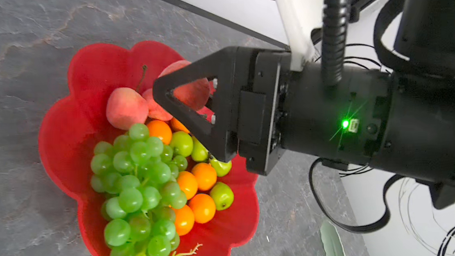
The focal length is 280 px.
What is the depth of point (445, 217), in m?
0.590
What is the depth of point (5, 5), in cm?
27.4
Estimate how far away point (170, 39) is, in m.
0.422
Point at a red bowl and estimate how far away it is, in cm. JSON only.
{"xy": [106, 67], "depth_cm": 28.4}
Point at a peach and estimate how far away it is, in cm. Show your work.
Pixel: (125, 110)
Endpoints: (107, 103), (147, 114)
Size in pixels = sqrt((147 - 107)^2 + (114 - 103)^2) = 41 px
Actual size ≈ 4.1 cm
Distance = focal length * actual size / size in pixels = 280 * 4.1 / 41 = 28.0 cm
